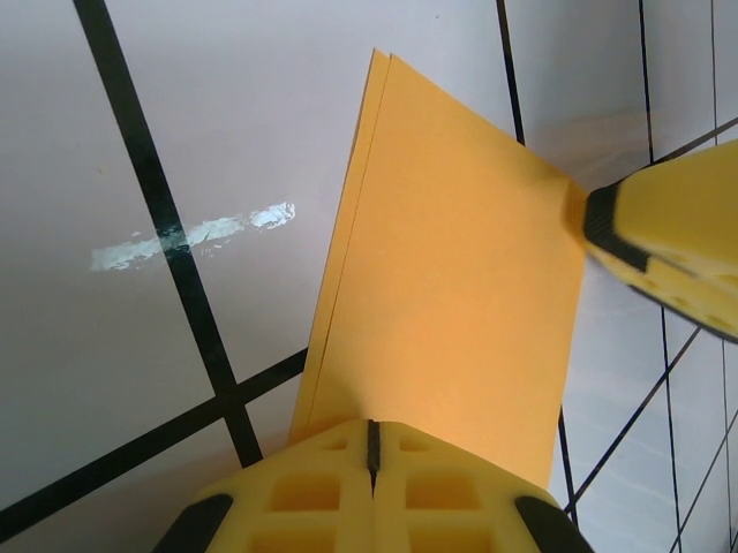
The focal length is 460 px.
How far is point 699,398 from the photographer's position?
0.852 feet

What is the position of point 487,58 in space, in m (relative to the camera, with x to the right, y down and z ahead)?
(0.031, -0.057, 0.117)

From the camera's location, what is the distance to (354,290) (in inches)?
3.65

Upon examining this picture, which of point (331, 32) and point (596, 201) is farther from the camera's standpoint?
point (596, 201)

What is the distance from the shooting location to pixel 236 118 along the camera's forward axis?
0.246ft

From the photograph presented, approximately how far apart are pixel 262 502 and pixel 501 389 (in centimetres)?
8.3

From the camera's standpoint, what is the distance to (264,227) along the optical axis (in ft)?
0.260

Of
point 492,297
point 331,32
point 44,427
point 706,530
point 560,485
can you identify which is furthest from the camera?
point 706,530

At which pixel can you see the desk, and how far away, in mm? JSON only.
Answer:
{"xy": [231, 104], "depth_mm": 74}

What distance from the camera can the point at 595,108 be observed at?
15.7cm

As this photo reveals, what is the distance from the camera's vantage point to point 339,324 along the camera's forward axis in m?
0.091

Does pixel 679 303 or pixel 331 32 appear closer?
pixel 331 32

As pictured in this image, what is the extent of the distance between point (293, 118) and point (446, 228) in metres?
0.046

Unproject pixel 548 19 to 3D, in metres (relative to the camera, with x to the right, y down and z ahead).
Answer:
(0.054, -0.078, 0.135)

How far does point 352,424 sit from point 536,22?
0.403 ft

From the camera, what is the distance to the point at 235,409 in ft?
0.255

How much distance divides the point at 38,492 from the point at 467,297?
0.303ft

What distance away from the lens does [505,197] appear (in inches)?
4.91
